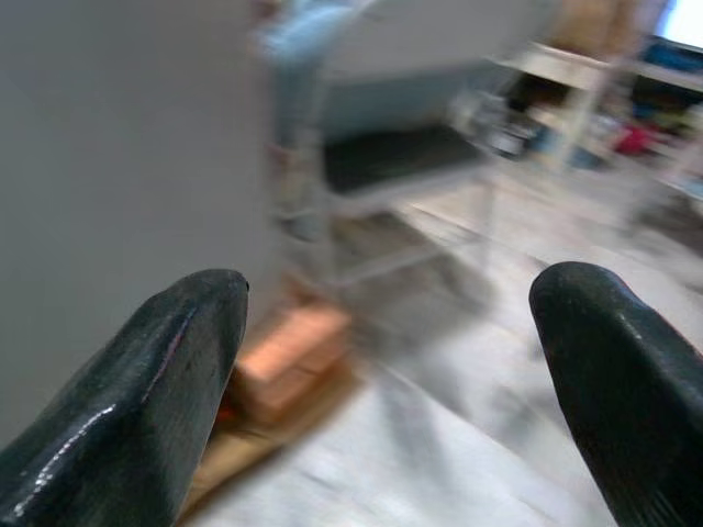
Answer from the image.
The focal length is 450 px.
(1) Nearer to camera: the point at column 197, row 435, or the point at column 290, row 347?
Solution: point at column 197, row 435
(2) Depth to the point at column 510, row 422, please. I need it in meters. Number only.
Solution: 0.883
(3) camera to the point at column 594, row 298 distance pls
I need it in meters. Number only.
Solution: 0.079
(4) From where this photo was taken, how far away is the point at column 631, row 337 in meters? Number only.
Solution: 0.069
(5) How far do you reckon the point at column 205, row 491 is from the point at column 290, row 347 in meters? Number only.
Solution: 0.276
(6) distance from camera to the point at column 244, row 457 in meters? Number only.
Solution: 0.779
(7) Estimate the camera's range to the point at column 205, row 491. I need it in meters. Number only.
Solution: 0.739
(8) How far is the point at column 197, row 435 away from the point at column 510, row 422 in meters? Number only.
Solution: 0.922
